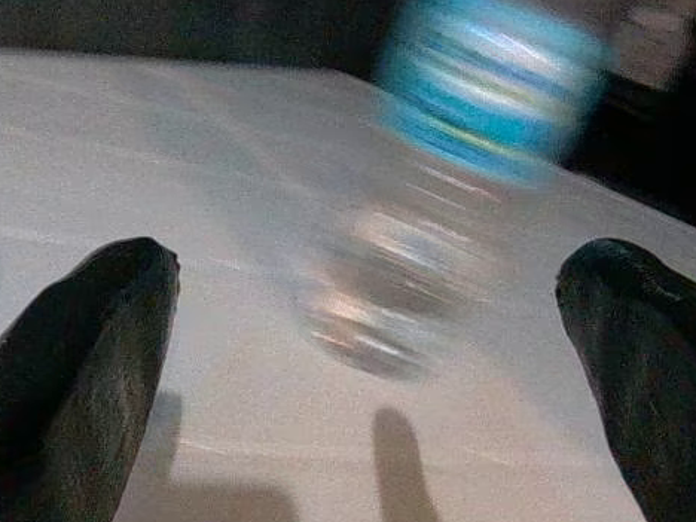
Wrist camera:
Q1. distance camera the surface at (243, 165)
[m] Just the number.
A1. 0.394

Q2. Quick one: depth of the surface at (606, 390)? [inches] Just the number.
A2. 3.6

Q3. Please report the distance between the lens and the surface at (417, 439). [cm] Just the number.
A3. 21.3

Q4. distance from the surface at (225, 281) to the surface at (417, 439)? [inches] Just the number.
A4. 4.1

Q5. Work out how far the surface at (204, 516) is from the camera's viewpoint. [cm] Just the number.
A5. 15.7

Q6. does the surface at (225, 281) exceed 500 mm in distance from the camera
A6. No.

